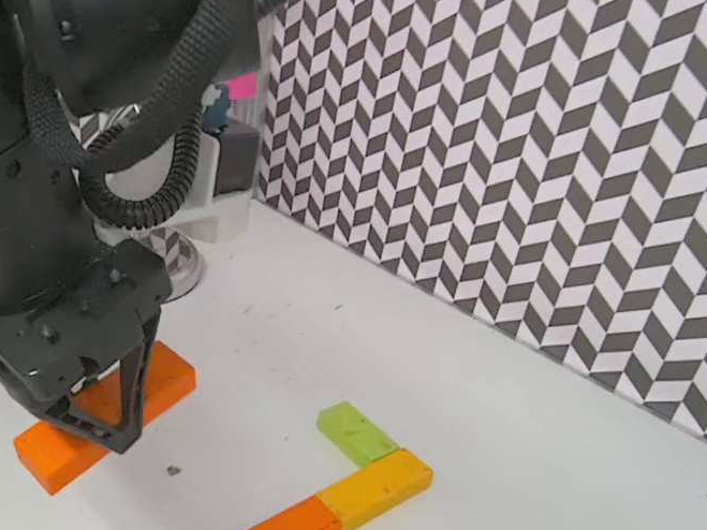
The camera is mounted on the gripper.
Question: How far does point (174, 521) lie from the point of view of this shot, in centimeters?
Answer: The camera is 46.0 cm from point (174, 521).

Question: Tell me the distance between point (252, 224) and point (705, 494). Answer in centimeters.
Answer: About 49.8 cm apart.

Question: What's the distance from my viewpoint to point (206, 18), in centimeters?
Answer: Around 20.0 cm.

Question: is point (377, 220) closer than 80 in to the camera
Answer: Yes

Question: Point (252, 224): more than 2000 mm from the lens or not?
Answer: No

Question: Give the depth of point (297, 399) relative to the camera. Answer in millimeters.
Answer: It's 608 mm away.

